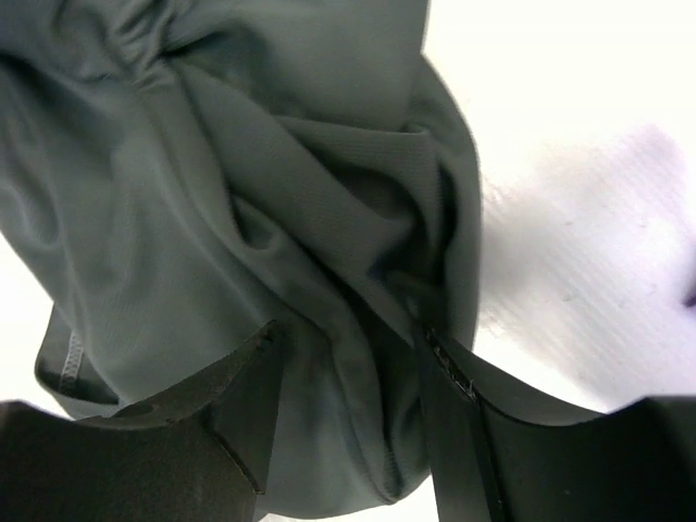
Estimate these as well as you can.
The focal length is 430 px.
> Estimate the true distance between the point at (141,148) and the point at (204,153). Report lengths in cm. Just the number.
2.5
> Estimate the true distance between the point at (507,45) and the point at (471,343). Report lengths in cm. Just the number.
11.2
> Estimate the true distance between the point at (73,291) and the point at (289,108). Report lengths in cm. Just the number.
11.4
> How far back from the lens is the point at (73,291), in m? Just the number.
0.171
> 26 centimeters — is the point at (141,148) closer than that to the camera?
yep
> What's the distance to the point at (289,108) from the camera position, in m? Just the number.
0.154
